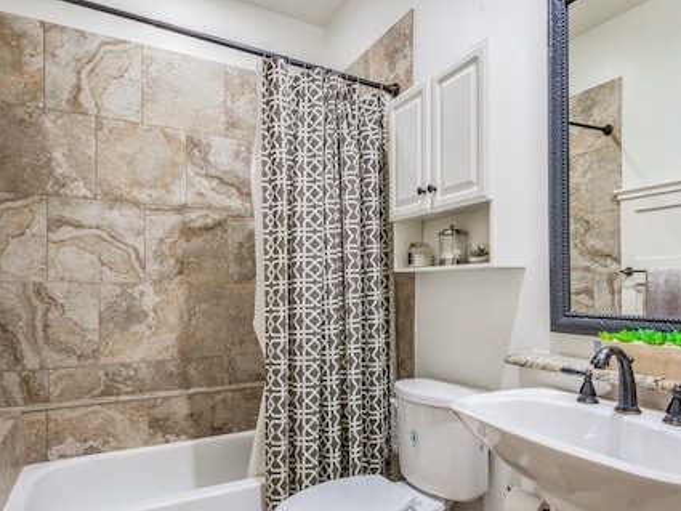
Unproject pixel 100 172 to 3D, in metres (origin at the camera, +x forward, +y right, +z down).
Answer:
(2.39, -1.18, -0.41)

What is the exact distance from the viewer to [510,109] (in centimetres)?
146

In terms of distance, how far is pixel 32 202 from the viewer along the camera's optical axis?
2273 mm

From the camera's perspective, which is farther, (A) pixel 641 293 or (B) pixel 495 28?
(B) pixel 495 28

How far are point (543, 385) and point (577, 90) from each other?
2.97 feet

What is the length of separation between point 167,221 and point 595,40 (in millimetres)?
2099

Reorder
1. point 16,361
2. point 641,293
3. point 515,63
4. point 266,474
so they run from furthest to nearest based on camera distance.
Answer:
1. point 16,361
2. point 266,474
3. point 515,63
4. point 641,293

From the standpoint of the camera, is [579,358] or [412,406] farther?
[412,406]

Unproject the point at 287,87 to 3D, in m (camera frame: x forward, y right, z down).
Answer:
(1.88, -0.20, -0.67)

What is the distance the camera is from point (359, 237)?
1.94 meters

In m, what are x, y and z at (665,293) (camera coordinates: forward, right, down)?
(1.08, 0.84, 0.10)

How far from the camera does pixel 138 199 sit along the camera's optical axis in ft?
8.03

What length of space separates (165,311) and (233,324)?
352mm

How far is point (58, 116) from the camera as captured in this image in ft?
7.64

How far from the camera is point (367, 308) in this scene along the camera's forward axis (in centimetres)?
196

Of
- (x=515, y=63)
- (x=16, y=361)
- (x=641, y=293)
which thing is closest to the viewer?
(x=641, y=293)

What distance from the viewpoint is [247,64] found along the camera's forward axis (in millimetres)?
2718

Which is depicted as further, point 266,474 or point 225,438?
point 225,438

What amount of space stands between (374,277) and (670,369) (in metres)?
1.18

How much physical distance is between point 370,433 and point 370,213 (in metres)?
0.95

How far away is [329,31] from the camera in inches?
116

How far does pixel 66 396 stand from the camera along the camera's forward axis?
227cm

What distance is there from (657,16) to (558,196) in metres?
0.52
